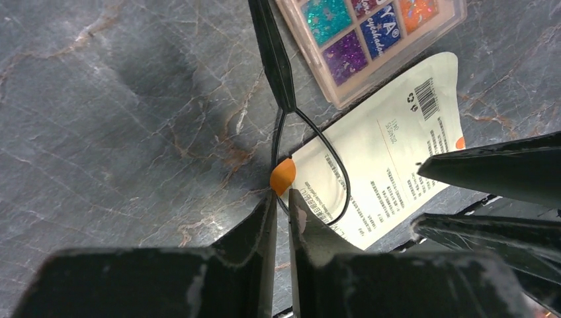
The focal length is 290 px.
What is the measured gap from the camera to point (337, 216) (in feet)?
0.563

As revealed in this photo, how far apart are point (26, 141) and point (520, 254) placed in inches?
6.78

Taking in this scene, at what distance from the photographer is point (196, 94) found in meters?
0.112

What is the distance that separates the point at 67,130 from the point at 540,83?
26.1 centimetres

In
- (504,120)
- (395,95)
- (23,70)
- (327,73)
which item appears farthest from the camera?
(504,120)

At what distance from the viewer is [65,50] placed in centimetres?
9.1

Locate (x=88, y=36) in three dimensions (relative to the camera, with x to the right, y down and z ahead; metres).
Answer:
(-0.064, -0.040, 0.091)

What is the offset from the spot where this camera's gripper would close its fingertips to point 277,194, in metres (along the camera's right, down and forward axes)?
(-0.002, -0.001, 0.000)

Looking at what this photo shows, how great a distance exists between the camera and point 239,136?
128mm

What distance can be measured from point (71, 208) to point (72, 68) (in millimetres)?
58

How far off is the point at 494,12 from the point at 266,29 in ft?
0.397

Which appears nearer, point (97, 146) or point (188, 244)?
point (97, 146)

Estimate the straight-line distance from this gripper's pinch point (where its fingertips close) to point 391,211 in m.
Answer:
0.082

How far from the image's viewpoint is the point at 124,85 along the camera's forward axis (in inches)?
4.02

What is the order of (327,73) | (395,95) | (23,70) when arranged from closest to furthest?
(23,70) < (327,73) < (395,95)

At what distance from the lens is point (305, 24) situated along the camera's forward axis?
10.8cm

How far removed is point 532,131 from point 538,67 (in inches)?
2.17

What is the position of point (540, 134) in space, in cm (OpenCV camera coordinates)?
(19.4, -2.0, 21.5)

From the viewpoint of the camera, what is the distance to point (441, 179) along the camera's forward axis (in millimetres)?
127

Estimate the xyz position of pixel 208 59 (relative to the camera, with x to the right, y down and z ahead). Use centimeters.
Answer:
(-2.9, -3.8, 10.8)

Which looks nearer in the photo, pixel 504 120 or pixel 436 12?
pixel 436 12

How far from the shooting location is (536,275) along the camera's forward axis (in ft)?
0.339

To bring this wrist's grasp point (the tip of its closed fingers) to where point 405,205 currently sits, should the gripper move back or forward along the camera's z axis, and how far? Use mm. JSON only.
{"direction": "forward", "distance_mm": 41}

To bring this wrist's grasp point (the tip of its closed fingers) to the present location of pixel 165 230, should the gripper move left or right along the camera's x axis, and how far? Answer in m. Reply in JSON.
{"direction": "left", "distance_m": 0.056}

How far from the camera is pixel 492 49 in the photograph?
156mm

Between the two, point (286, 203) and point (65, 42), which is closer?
point (65, 42)

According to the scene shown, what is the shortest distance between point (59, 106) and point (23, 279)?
8.5 cm
